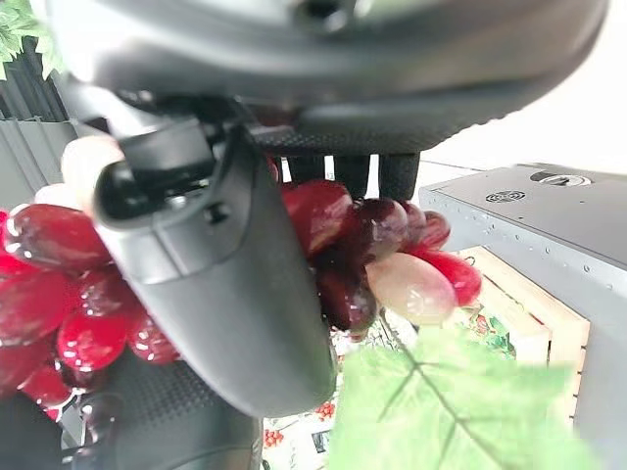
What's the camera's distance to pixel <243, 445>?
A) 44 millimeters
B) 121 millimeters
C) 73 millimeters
B)
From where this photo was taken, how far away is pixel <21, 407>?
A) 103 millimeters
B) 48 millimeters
A)
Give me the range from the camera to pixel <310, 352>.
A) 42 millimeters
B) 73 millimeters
B)
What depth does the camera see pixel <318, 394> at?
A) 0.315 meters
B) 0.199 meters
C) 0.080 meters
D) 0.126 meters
C)
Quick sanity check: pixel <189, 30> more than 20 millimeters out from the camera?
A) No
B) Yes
B)
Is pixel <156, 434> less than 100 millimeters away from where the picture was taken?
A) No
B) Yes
A)
